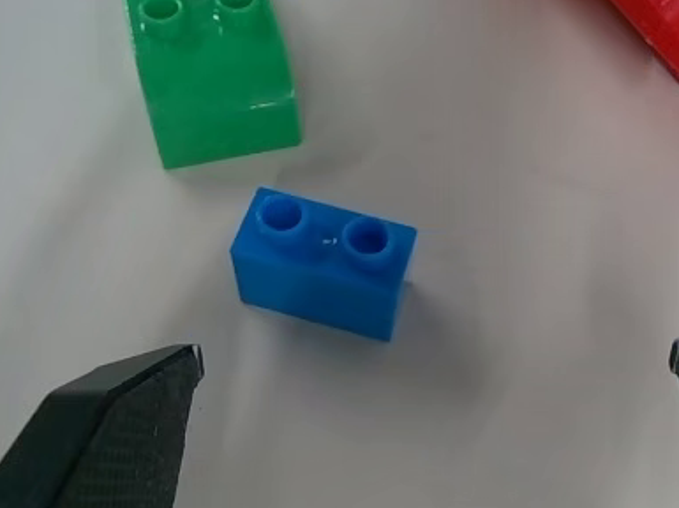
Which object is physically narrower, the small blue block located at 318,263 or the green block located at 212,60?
small blue block
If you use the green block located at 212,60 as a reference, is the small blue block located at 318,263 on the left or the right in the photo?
right
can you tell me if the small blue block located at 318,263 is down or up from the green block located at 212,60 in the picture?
down
